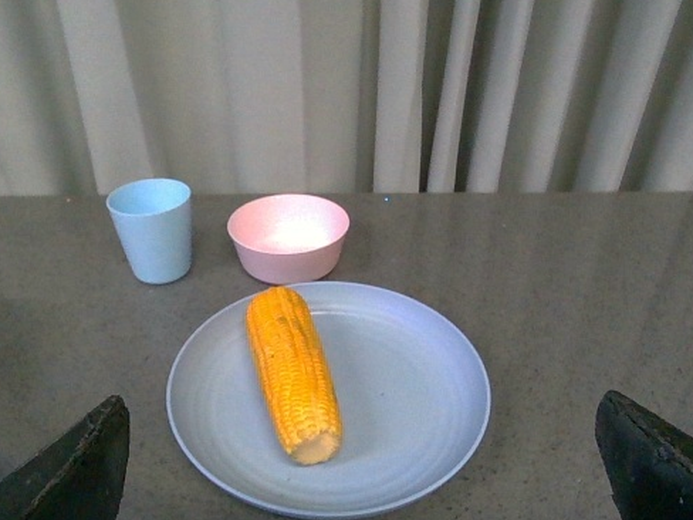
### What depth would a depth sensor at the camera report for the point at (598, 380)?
17.3 in

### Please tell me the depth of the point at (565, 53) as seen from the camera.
25.1 in

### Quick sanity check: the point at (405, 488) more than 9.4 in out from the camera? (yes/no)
yes

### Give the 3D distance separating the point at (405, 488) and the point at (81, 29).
21.6 in

